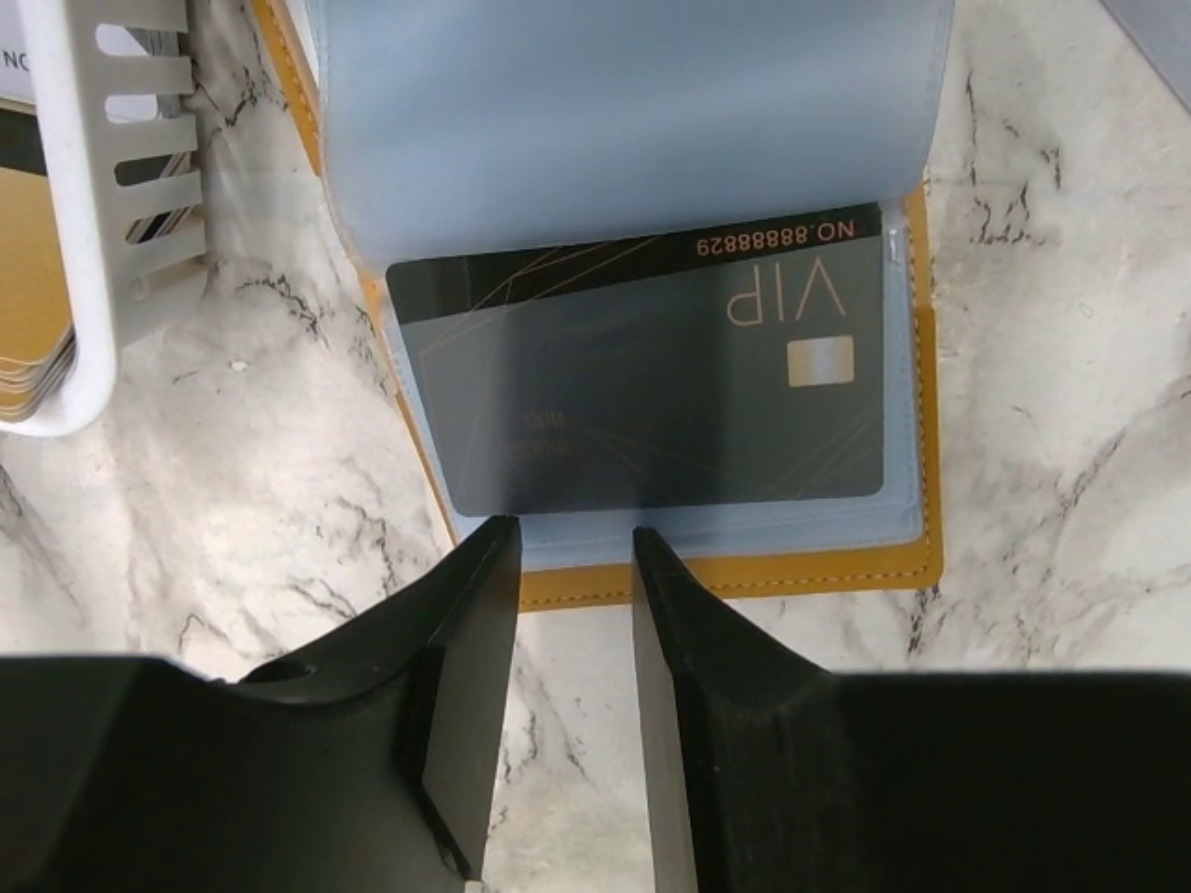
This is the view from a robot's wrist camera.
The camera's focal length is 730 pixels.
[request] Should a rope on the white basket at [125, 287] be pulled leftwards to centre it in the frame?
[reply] no
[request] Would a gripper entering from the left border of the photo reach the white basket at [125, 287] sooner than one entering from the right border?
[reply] yes
